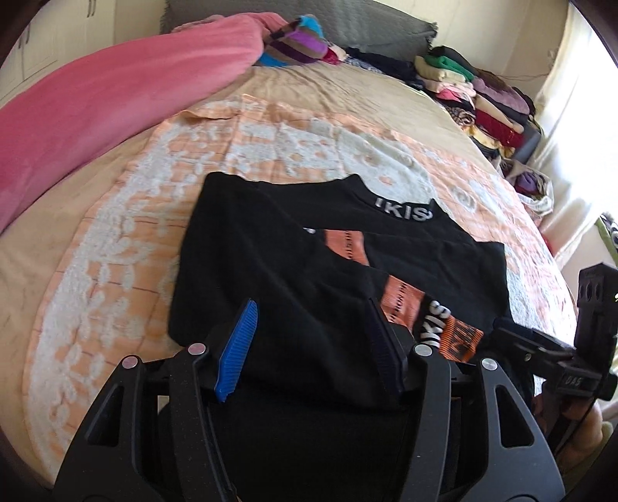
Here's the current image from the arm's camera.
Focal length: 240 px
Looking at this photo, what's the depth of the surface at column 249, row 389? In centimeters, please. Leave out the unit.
13.6
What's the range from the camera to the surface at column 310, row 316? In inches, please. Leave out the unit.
6.7
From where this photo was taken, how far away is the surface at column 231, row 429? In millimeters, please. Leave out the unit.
113
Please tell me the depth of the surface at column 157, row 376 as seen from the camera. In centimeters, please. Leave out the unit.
6.1
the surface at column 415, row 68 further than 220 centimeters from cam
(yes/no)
no
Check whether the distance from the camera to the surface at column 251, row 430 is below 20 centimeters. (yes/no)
yes
